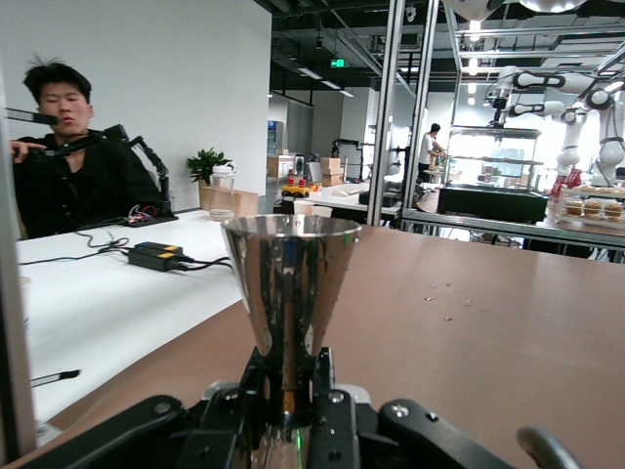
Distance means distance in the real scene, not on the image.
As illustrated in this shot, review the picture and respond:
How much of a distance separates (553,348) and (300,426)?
58.4 cm

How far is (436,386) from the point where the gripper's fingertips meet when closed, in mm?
349

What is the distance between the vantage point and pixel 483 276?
0.90 metres

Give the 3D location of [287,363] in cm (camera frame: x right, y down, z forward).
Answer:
(-0.9, 4.1, 12.3)

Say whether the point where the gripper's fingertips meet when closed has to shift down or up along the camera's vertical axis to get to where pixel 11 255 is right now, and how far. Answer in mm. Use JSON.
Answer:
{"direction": "up", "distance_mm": 50}

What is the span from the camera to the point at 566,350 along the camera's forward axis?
564mm

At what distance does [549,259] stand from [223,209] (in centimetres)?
110.3

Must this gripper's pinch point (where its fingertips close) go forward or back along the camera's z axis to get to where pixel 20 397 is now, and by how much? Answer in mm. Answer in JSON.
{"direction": "forward", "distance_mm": 123}

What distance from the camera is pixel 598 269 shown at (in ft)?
3.39

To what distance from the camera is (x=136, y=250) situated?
84.8 cm

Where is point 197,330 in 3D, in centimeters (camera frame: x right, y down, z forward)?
(-17.0, 13.3, 54.5)

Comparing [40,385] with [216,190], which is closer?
[40,385]

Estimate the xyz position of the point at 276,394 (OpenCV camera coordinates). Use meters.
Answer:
(-0.013, 0.053, 0.128)

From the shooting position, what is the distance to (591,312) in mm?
723

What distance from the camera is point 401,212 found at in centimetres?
195.0

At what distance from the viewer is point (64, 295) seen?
25.54 inches

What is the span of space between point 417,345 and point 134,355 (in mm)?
386

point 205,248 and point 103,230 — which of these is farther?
point 103,230

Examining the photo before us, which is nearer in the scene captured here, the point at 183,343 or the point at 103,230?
the point at 183,343

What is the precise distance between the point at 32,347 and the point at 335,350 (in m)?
0.40

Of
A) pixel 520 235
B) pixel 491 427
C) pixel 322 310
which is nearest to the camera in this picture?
pixel 322 310

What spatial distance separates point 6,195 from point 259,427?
25.2 cm

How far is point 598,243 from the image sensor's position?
5.264 ft

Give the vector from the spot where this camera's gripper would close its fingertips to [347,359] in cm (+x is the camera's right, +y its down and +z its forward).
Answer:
(5.2, 9.7, 33.5)

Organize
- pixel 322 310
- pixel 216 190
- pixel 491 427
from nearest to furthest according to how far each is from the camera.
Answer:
pixel 322 310, pixel 491 427, pixel 216 190

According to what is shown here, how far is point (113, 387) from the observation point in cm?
40.0

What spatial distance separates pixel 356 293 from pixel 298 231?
24.37 inches
